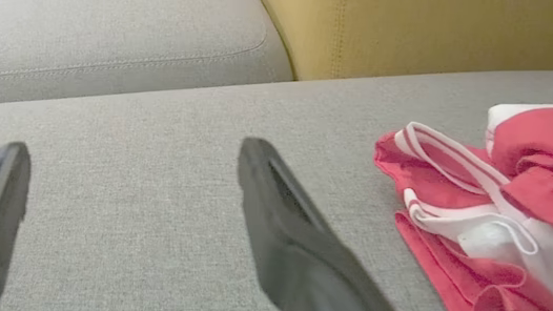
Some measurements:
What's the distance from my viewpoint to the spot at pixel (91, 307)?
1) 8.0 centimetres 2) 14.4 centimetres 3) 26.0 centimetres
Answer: 3
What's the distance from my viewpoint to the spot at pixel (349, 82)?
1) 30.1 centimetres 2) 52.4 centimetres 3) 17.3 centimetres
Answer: 2
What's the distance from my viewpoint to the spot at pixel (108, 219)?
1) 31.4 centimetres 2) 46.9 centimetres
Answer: 1
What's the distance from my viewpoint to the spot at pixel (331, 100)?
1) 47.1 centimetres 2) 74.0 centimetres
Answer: 1
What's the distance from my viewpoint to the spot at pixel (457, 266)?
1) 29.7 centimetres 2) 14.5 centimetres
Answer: 1
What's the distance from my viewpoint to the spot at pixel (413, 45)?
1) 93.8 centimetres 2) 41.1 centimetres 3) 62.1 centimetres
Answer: 3
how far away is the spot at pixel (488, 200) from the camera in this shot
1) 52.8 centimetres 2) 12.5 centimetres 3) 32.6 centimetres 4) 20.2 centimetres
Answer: 3
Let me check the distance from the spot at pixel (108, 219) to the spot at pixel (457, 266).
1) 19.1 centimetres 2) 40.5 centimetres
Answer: 1
